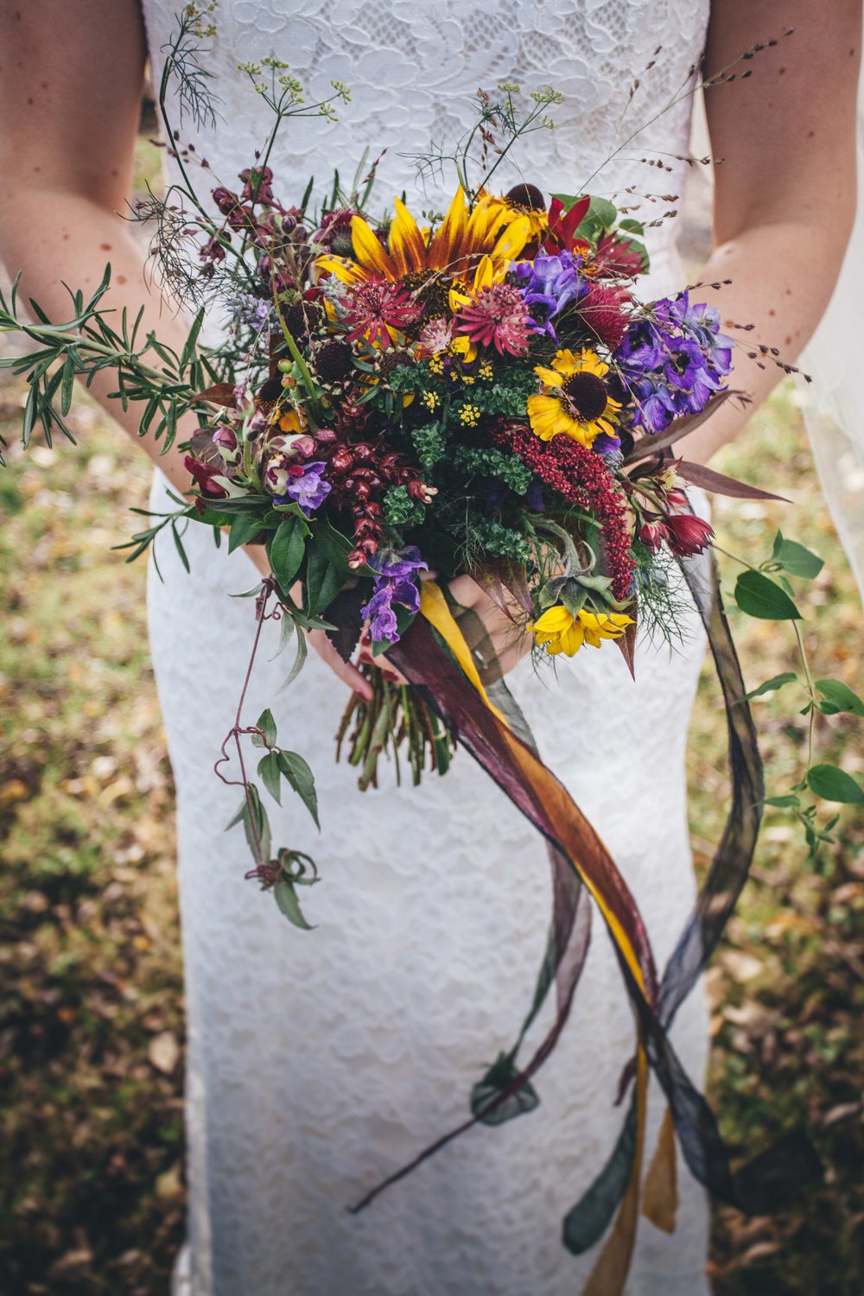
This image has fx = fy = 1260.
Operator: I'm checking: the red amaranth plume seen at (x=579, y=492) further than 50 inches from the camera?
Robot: No.
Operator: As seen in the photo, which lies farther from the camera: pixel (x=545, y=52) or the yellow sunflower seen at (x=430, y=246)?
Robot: Pixel (x=545, y=52).
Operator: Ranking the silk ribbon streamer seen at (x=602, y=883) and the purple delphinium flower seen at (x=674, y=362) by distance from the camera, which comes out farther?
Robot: The silk ribbon streamer.
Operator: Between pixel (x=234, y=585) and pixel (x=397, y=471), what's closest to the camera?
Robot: Pixel (x=397, y=471).
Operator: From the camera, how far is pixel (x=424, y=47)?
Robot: 45.0 inches.
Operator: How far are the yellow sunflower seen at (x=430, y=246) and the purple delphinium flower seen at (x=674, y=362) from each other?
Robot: 7.7 inches.
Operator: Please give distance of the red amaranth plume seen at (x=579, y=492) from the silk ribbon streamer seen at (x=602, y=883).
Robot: 17.1 inches.
